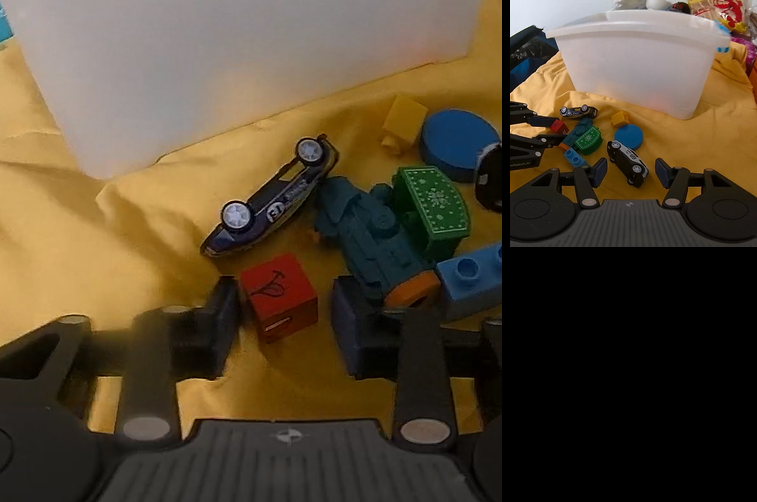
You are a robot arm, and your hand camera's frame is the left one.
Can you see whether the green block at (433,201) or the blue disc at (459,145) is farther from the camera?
blue disc

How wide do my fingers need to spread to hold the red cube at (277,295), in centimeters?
2.1

